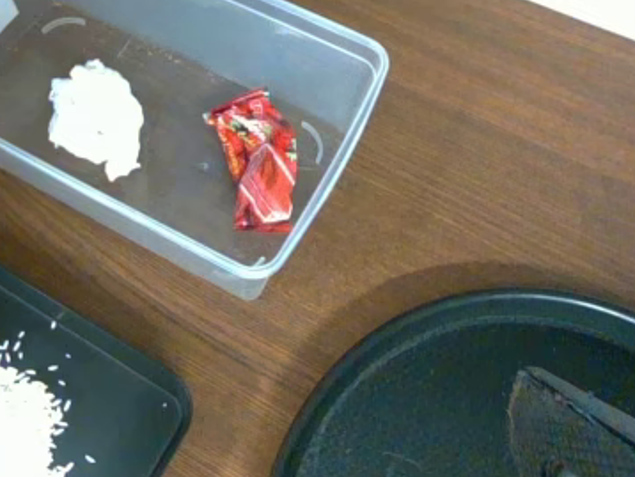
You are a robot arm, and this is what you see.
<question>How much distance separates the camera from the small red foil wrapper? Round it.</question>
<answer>It's roughly 0.43 metres from the lens.</answer>
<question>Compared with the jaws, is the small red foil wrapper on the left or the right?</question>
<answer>Right, I think.</answer>
